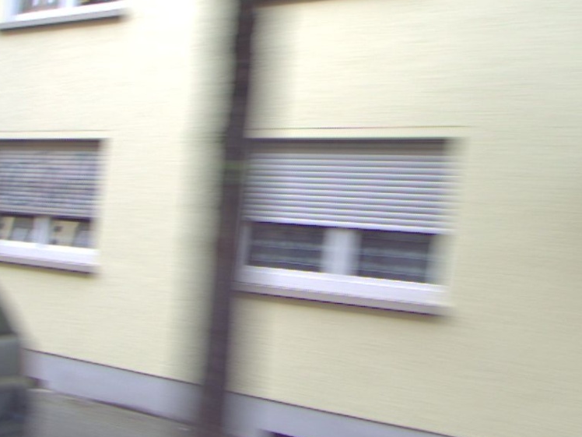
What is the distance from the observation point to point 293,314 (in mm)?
7297

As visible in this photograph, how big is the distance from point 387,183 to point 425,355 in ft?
5.14

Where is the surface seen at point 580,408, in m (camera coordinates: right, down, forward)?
(2.26, 1.41, 5.75)

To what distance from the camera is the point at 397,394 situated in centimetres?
659

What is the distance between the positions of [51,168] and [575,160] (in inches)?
247

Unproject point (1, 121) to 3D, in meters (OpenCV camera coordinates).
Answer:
(-3.64, -1.15, 10.12)

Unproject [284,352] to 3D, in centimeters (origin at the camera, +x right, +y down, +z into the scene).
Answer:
(-6, 124, 731)

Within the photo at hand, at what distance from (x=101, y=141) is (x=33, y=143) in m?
1.27

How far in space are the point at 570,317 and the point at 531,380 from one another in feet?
1.87

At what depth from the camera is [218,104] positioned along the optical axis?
328 centimetres

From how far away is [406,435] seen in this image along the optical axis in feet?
21.2

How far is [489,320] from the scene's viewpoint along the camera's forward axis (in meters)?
6.26

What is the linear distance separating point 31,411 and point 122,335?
354cm

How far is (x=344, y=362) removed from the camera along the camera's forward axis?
22.8 ft

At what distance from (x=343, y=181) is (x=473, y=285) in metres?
1.65

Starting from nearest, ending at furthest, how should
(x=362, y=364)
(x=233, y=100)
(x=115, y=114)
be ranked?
(x=233, y=100) → (x=362, y=364) → (x=115, y=114)

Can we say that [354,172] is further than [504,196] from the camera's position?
Yes

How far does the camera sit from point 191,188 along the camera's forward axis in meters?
8.23

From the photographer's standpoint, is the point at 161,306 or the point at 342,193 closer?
the point at 342,193

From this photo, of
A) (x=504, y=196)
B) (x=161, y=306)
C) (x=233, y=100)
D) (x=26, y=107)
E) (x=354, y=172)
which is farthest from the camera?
(x=26, y=107)

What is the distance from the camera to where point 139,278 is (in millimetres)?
8473

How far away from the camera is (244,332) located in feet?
10.5

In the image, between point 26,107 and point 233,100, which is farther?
point 26,107
